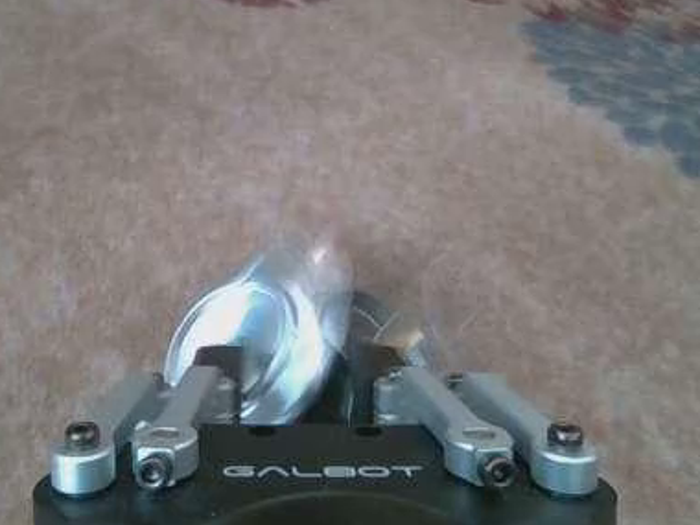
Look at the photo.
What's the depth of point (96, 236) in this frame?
About 0.295 m from the camera.

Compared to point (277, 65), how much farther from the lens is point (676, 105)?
0.111 m more distance.

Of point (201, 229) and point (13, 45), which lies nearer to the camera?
Point (201, 229).

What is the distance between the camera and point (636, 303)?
Its depth is about 0.360 m.

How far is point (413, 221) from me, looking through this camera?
Estimated at 0.363 m.

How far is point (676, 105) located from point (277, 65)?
My estimate is 0.312 m.

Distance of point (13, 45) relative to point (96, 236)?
Around 0.174 m, point to point.

